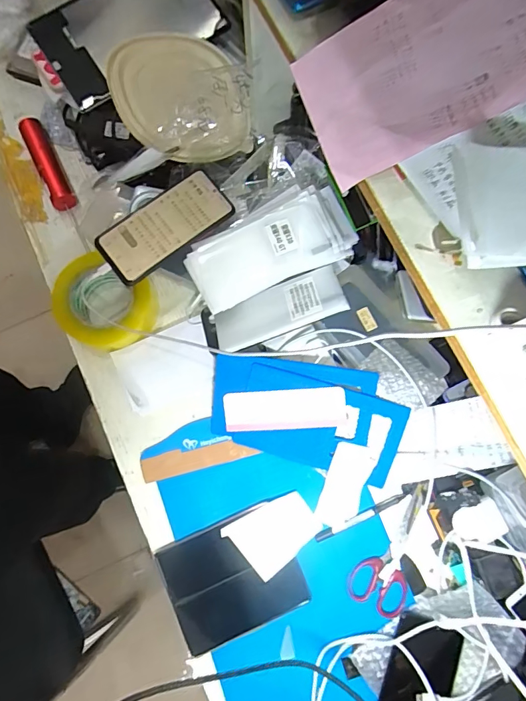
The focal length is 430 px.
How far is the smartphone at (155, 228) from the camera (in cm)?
52.7
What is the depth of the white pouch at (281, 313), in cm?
53.3
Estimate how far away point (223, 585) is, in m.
0.516
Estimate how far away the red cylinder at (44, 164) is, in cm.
62.5
